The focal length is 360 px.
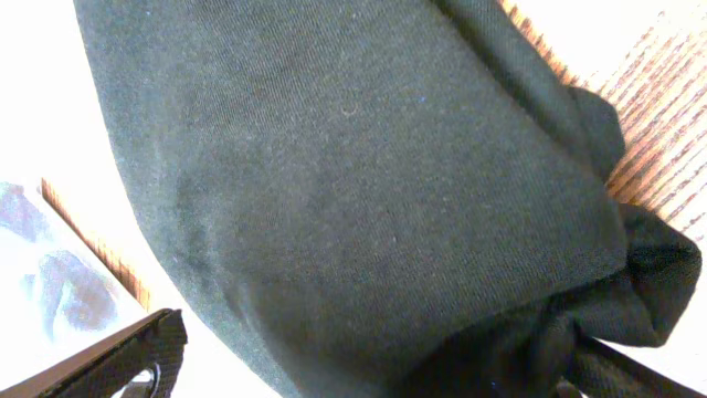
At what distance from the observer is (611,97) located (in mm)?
84

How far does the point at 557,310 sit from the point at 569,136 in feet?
0.133

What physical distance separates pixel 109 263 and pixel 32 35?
154 mm

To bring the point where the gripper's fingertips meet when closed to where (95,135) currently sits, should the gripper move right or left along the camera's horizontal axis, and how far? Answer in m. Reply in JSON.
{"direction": "left", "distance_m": 0.156}

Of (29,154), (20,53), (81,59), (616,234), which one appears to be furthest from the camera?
(29,154)

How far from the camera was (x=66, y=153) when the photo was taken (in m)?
0.245

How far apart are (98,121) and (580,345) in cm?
25.0

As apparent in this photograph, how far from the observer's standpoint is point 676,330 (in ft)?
0.298

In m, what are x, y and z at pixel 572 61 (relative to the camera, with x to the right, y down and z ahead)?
(0.054, -0.033, 0.086)

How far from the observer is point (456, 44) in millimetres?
85

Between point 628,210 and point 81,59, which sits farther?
point 81,59

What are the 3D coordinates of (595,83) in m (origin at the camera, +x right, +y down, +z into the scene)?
(0.059, -0.027, 0.085)

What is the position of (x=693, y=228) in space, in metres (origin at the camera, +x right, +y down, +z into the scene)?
(0.081, 0.007, 0.083)

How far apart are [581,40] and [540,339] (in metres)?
0.071

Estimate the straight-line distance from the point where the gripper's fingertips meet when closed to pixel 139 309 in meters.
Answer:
0.205

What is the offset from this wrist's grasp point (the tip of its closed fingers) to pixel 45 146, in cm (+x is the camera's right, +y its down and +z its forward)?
(-22.2, -7.2, 16.5)

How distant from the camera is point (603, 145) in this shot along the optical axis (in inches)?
3.28

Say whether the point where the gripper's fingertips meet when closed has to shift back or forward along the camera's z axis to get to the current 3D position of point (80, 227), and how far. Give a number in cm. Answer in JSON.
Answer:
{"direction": "forward", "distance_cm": 17.1}

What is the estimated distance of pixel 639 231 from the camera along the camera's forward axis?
0.082 metres

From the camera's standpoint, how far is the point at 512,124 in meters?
0.082

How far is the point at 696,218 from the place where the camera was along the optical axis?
83 mm

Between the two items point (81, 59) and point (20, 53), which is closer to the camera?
point (81, 59)

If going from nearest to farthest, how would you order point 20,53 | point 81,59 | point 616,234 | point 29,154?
point 616,234 < point 81,59 < point 20,53 < point 29,154

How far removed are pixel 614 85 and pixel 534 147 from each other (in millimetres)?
26

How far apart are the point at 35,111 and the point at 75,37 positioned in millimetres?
94

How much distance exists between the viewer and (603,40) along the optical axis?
3.22 inches

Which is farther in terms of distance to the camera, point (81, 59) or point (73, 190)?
point (73, 190)
